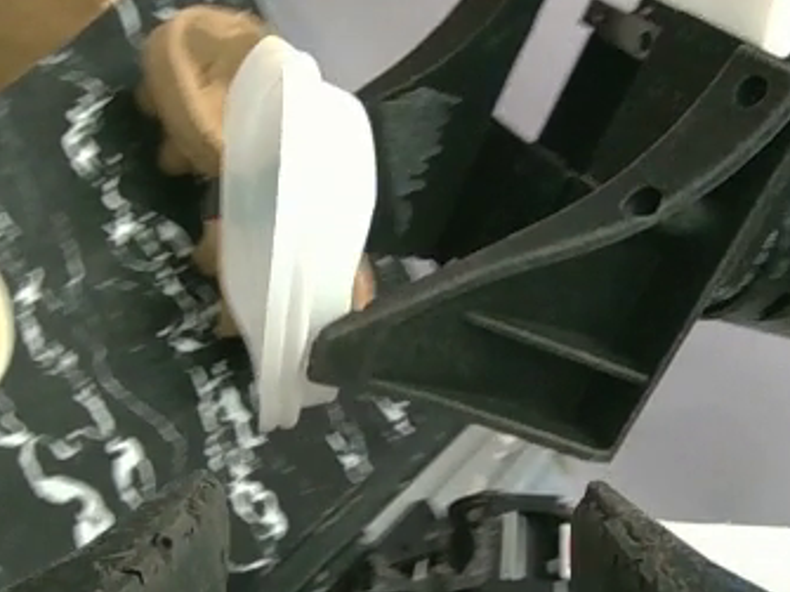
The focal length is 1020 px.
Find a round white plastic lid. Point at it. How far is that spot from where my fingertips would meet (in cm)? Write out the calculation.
Where the fingertips would meet: pixel (394, 497), depth ≈ 14.9 cm
Round white plastic lid: pixel (300, 130), depth ≈ 21.4 cm
Ahead = object depth - fingertip depth = 21.4 - 14.9 = 6.5 cm
Right of the fingertips ≈ -2.1 cm
Down from the fingertips ≈ -6.9 cm
Total distance = √(ahead² + right² + down²) = √(6.5² + (-2.1)² + (-6.9)²) = 9.7 cm
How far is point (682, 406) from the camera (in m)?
0.812
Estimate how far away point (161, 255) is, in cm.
61.2
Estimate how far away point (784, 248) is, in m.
0.289
